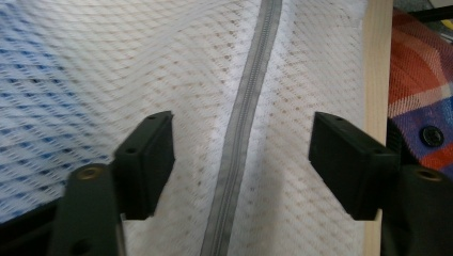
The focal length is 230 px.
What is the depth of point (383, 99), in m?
0.148
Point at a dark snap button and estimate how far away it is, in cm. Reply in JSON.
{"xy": [431, 134], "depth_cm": 14.8}
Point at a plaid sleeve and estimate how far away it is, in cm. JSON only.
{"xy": [421, 68], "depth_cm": 16.4}
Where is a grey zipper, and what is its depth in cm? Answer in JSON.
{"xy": [243, 128], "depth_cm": 12.5}
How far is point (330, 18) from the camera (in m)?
0.153
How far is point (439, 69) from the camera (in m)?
0.165
